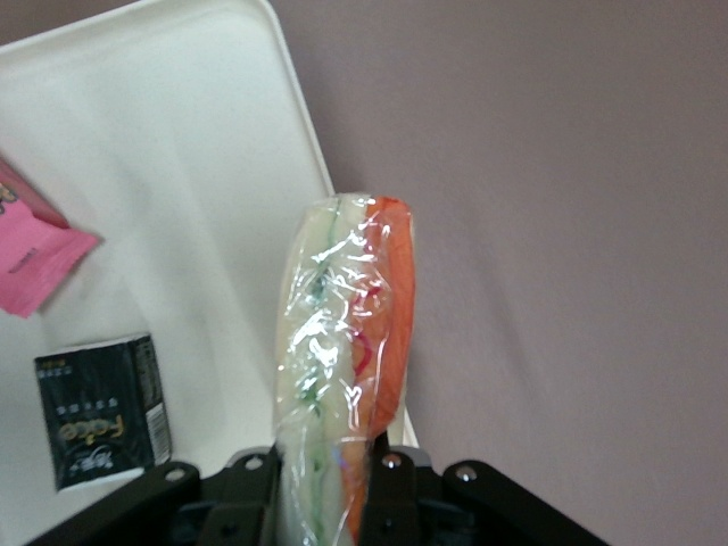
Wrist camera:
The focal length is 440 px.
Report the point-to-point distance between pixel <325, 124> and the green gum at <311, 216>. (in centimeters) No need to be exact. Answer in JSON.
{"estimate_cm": null}
